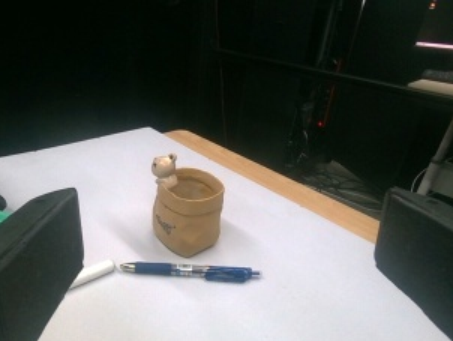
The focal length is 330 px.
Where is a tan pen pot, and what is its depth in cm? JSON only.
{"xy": [188, 205], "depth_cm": 33.6}
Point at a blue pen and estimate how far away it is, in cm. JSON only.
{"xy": [233, 274], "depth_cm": 34.3}
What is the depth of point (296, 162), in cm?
203.9
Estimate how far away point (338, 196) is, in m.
1.886
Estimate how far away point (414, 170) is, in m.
1.636
